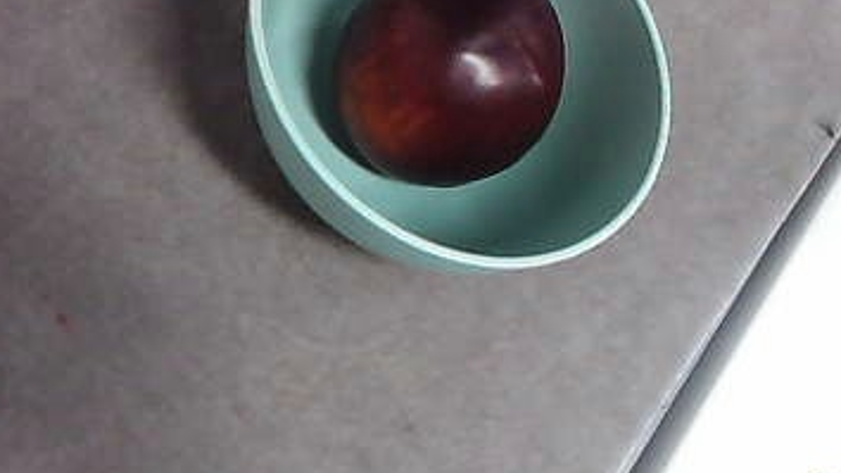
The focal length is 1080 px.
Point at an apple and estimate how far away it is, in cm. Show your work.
Pixel: (452, 53)
Endpoints: (338, 72), (564, 72)
Size in the image = 564 - 338 = 226 px
Physical size ≈ 6.1 cm
Distance = focal length × physical size / size in the image = 1080 × 6.1 / 226 = 29.2 cm
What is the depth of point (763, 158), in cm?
39.2
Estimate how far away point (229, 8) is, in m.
0.32
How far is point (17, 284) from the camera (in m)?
0.27
